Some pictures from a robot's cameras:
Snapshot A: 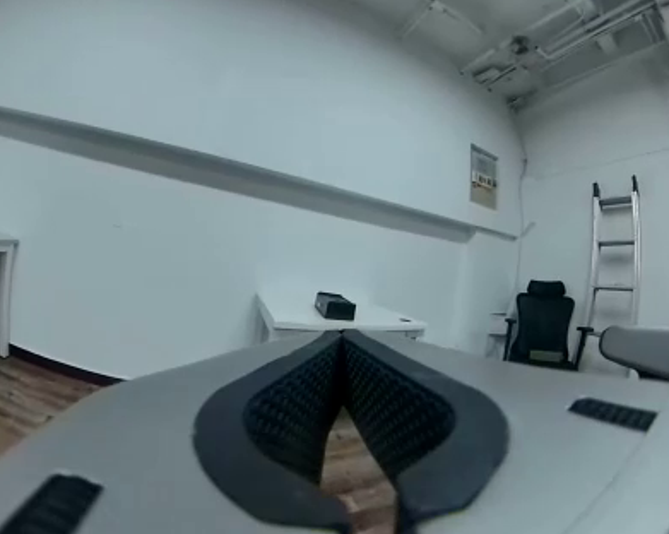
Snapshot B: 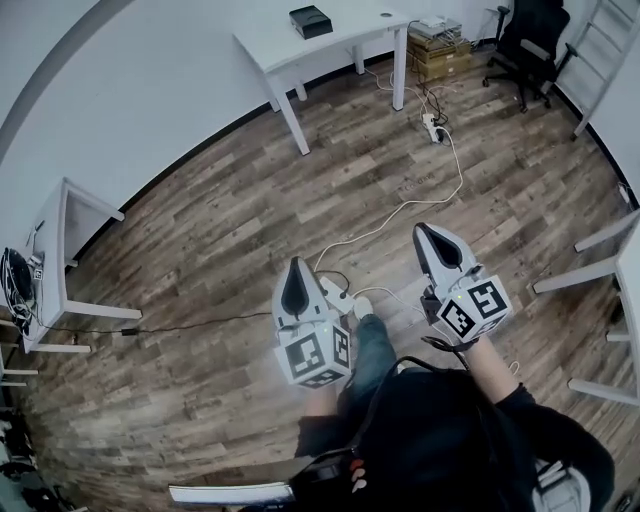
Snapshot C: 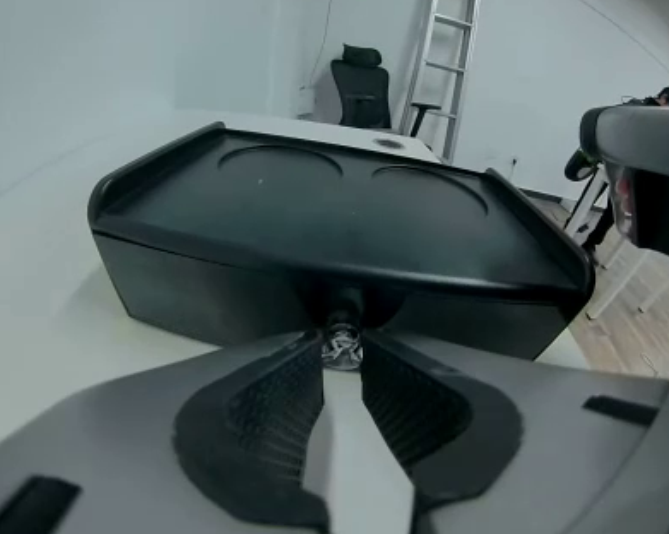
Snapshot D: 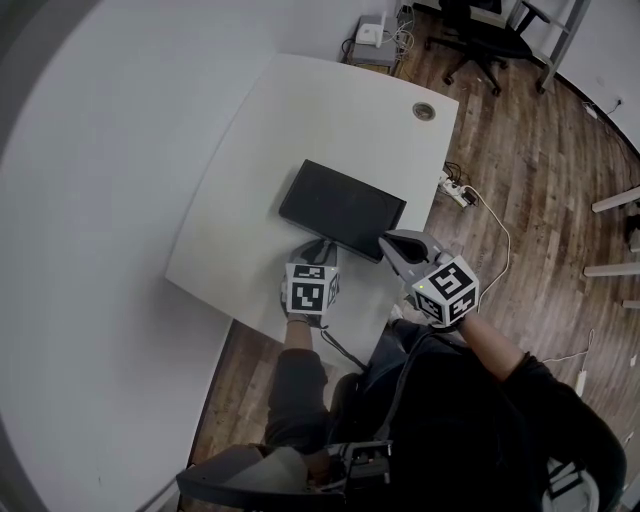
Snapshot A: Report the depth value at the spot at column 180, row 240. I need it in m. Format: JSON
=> {"answer_m": 1.44}
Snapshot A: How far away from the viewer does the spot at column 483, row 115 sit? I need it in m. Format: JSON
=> {"answer_m": 2.15}
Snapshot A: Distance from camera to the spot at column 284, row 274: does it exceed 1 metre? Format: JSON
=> {"answer": true}
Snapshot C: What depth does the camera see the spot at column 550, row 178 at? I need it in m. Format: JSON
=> {"answer_m": 2.30}
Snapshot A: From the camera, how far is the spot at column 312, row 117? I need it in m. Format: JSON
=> {"answer_m": 1.50}
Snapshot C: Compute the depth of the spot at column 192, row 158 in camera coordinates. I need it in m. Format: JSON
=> {"answer_m": 0.14}
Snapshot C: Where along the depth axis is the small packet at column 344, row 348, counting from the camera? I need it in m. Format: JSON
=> {"answer_m": 0.11}
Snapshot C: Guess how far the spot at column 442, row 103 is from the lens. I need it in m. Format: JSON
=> {"answer_m": 1.85}
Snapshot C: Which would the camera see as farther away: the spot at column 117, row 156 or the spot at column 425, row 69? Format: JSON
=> {"answer": "spot at column 425, row 69"}
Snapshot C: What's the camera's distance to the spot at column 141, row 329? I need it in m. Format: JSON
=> {"answer_m": 0.13}
